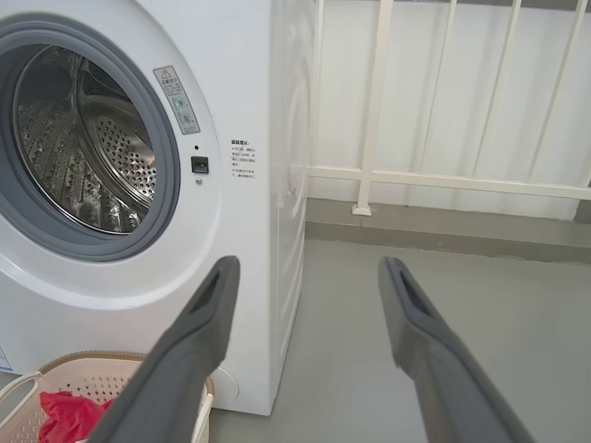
**Question:** Say the depth of the point at (573, 257). Measure in cm.
**Answer:** 110.5

**Question:** Say the depth of the point at (490, 99). Measure in cm.
**Answer:** 109.8

**Question:** Say the depth of the point at (149, 435). Measure in cm.
**Answer:** 5.3

**Question:** Say the depth of the point at (63, 431). Measure in cm.
**Answer:** 40.9

